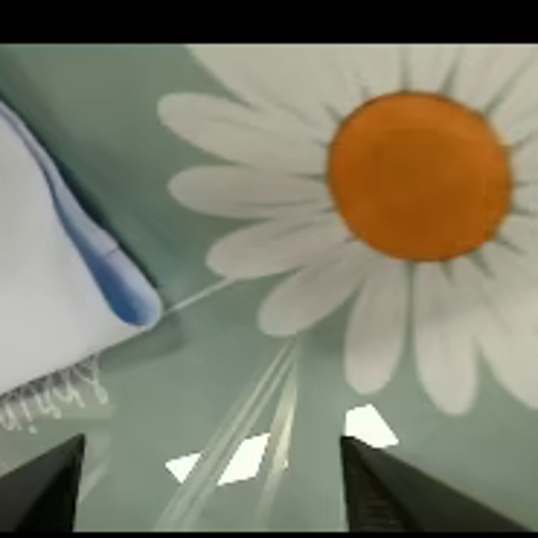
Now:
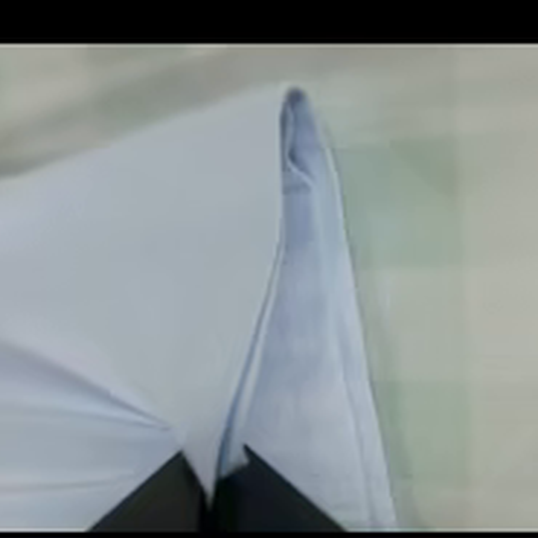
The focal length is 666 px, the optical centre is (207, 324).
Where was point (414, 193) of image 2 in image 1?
out of view
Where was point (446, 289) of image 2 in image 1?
out of view
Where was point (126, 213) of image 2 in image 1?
out of view
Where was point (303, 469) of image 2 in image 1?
out of view
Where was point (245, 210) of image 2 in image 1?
out of view
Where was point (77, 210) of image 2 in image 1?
out of view
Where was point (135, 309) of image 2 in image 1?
out of view
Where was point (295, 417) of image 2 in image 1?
out of view
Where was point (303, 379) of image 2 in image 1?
out of view
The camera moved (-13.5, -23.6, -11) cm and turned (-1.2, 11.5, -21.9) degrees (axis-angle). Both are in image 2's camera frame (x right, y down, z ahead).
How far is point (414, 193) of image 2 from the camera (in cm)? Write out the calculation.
Same point in image 1: out of view, so can't triangulate
Estimated depth ≈ 20.5 cm
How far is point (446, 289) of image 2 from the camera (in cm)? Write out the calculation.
Same point in image 1: out of view, so can't triangulate
Estimated depth ≈ 21.2 cm
